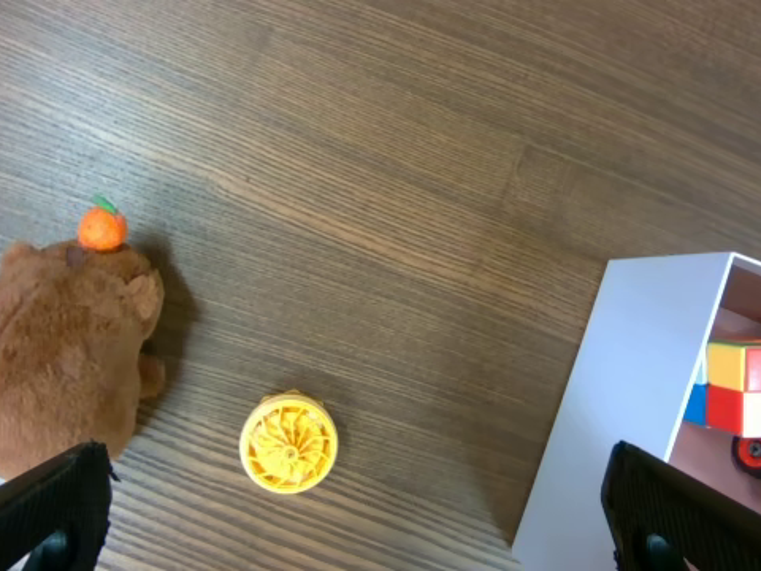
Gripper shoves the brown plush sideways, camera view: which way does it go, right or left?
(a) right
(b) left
(b)
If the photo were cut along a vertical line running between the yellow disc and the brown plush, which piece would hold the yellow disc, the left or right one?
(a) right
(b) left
(a)
